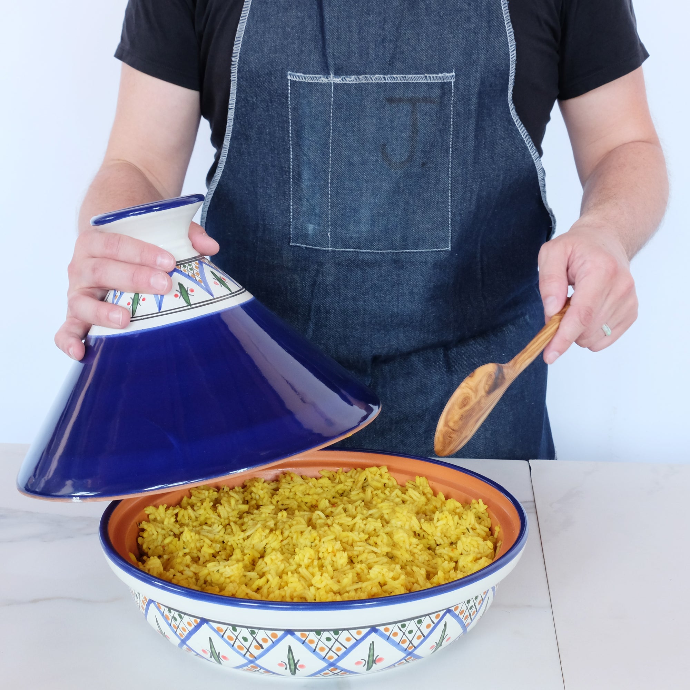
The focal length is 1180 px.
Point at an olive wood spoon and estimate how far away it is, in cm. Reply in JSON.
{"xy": [485, 391], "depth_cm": 102.3}
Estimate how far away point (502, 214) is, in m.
1.473
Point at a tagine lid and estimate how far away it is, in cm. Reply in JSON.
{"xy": [188, 385], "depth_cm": 93.3}
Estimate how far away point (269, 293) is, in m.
1.489
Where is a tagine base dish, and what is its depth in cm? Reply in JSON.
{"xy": [321, 621], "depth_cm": 86.5}
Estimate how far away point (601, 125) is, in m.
1.487
